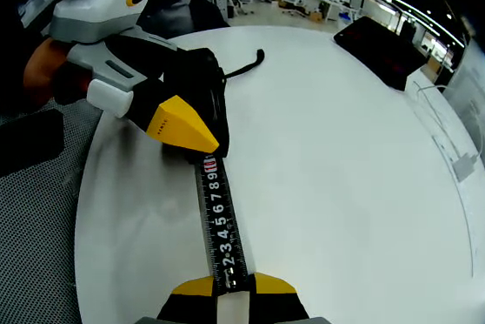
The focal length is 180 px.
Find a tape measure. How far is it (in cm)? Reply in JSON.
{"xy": [223, 243], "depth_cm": 11.7}
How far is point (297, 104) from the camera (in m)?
0.202
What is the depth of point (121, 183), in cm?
17.4
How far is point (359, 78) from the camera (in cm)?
23.6
